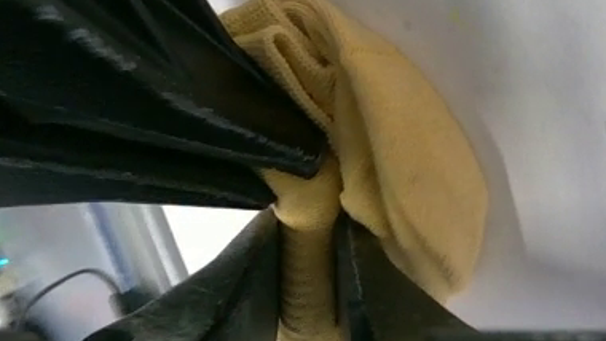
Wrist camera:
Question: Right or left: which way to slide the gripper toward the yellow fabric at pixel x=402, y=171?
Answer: The answer is right.

